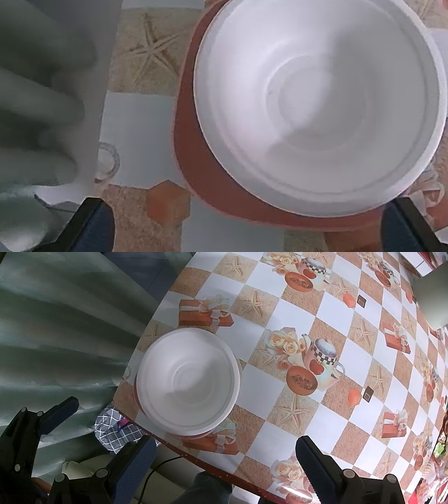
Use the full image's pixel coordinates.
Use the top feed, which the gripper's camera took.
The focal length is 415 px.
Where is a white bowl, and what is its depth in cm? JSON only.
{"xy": [322, 94], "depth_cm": 24.1}
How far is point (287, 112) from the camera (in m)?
0.24
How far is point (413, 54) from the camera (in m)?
0.22
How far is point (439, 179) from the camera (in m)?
0.24
